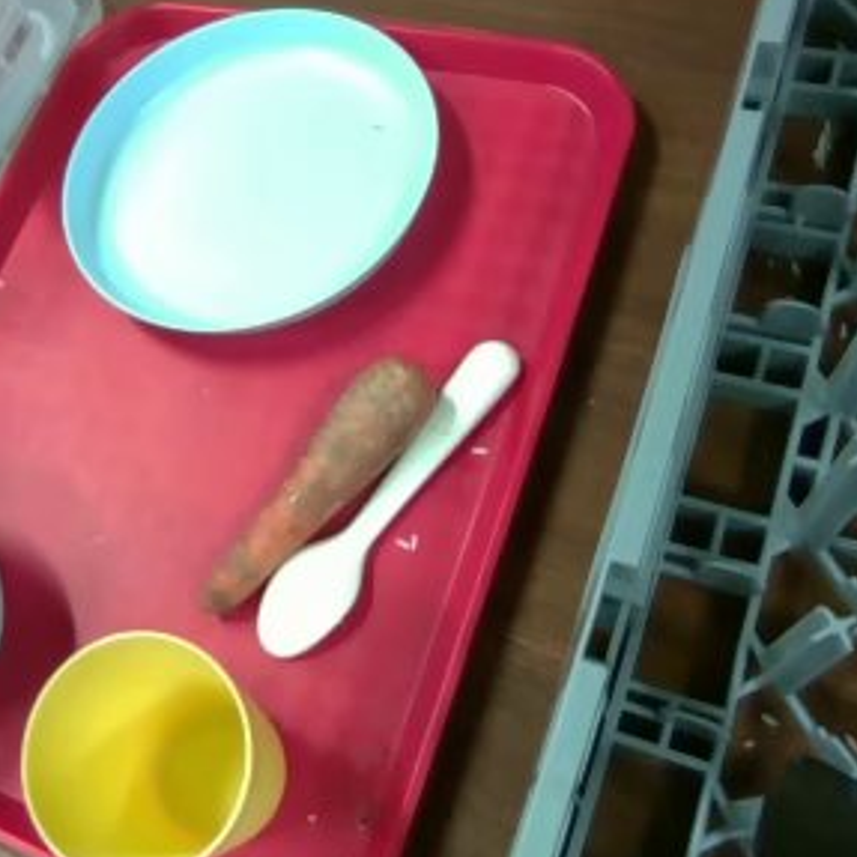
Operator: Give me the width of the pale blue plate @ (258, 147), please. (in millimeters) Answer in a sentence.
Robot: The pale blue plate @ (258, 147) measures 182 mm across.
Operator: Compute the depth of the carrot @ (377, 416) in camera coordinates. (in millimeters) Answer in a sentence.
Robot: From where the picture was taken, the carrot @ (377, 416) is about 378 mm away.
